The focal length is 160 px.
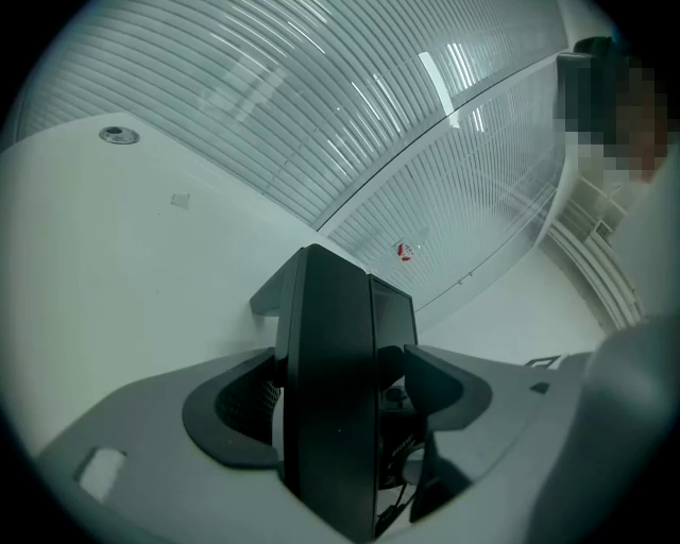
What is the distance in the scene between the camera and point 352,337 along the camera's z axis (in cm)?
10.0

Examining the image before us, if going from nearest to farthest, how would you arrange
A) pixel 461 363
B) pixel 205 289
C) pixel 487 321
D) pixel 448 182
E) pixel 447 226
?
pixel 461 363 → pixel 205 289 → pixel 448 182 → pixel 447 226 → pixel 487 321

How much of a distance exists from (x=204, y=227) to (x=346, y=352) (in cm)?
19.4

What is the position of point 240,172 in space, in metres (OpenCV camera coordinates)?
(-0.215, -0.210, 0.278)

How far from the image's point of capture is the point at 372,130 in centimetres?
29.2

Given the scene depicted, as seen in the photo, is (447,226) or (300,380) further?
(447,226)

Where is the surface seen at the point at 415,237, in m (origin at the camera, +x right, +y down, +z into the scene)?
(0.210, -0.095, 0.425)

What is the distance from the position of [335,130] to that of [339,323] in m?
0.38

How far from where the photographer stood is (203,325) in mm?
99

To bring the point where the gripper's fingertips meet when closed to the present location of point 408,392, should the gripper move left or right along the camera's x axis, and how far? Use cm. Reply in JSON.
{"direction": "right", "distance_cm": 4.0}

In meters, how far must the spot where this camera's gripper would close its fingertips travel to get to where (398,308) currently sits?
0.05

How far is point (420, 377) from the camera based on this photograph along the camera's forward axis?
8.4 cm

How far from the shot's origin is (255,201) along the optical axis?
0.26m

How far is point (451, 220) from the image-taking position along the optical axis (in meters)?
0.57

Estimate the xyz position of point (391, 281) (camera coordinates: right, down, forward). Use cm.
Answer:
(23.9, 4.9, 74.8)

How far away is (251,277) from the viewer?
0.17 meters

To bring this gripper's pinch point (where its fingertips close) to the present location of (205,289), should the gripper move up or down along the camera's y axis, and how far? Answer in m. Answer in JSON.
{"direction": "up", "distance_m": 0.037}

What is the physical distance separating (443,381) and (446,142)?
55.8cm

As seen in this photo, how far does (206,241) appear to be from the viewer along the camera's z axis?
0.461ft

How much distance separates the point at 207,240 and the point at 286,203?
25.9 centimetres

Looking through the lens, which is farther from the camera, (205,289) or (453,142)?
(453,142)

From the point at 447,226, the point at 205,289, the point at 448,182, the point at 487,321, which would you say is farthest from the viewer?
the point at 487,321

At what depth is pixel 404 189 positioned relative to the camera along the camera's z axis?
0.42 metres

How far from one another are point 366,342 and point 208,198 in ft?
0.84

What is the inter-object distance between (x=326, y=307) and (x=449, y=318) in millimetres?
2124

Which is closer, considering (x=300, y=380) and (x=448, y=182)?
(x=300, y=380)

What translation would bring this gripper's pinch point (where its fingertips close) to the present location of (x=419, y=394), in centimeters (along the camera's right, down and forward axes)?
(4.2, 2.7, -2.7)
